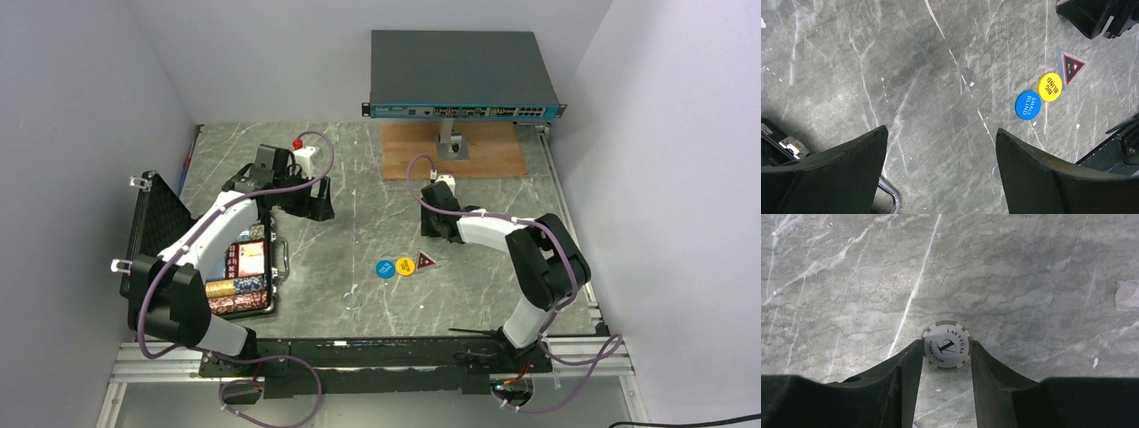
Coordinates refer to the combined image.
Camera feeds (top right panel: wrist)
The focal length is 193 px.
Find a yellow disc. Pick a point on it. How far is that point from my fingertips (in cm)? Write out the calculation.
Where the fingertips would meet: at (941, 131), depth ≈ 14.9 cm
Yellow disc: at (1050, 86), depth ≈ 33.0 cm
Forward = object depth − fingertip depth = 33.0 − 14.9 = 18.1 cm
Right of the fingertips ≈ 17.9 cm
Down from the fingertips ≈ -5.5 cm
Total distance = √(forward² + right² + down²) = √(18.1² + 17.9² + (-5.5)²) = 26.0 cm
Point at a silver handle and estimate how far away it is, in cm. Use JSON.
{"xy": [895, 198], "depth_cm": 27.6}
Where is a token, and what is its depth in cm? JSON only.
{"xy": [1071, 67], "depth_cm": 33.2}
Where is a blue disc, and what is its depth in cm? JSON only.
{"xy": [1028, 104], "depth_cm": 32.3}
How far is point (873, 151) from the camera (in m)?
0.120
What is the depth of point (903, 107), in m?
0.267
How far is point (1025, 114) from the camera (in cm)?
32.5
